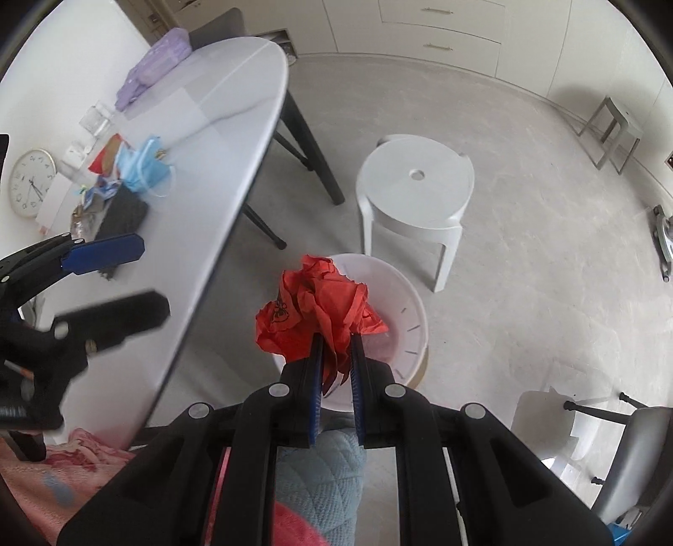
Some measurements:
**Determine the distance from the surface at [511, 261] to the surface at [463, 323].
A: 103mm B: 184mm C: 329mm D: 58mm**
C

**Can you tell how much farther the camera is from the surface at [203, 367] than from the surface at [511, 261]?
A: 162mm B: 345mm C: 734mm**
A

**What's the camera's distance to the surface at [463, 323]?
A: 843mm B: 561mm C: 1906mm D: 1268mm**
A

